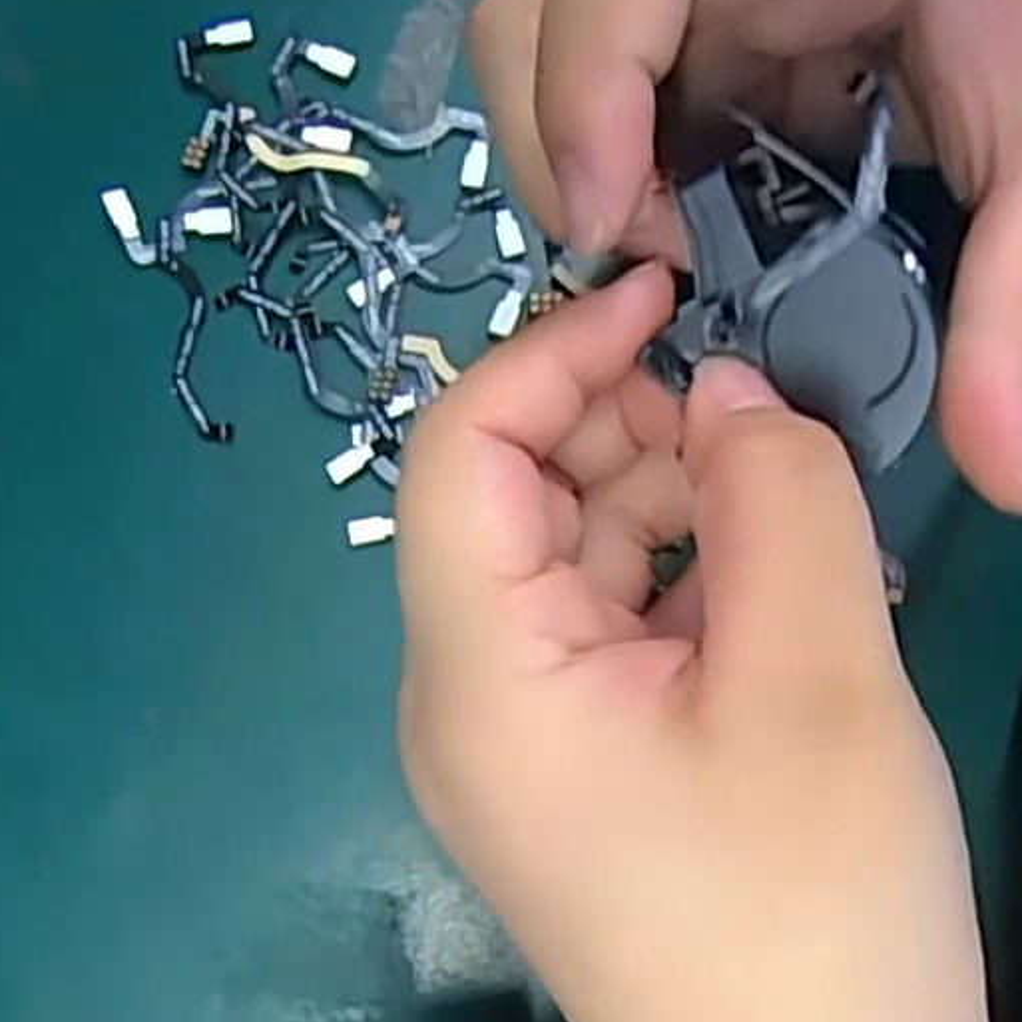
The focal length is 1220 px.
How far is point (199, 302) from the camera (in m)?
0.268
